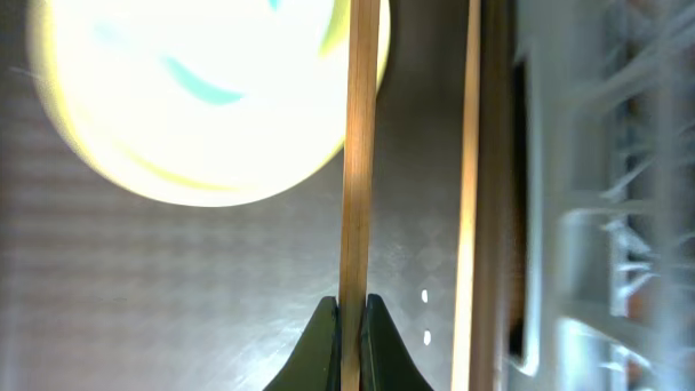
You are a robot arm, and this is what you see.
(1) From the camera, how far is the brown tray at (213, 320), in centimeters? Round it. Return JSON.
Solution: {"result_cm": 21}
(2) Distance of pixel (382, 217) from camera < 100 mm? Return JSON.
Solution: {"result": false}
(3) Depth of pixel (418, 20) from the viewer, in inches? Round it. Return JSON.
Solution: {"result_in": 8}
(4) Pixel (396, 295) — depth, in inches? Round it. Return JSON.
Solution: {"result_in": 8}
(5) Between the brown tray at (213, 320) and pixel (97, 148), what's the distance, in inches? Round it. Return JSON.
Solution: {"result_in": 5}
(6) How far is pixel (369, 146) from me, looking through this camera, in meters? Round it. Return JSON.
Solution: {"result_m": 0.08}
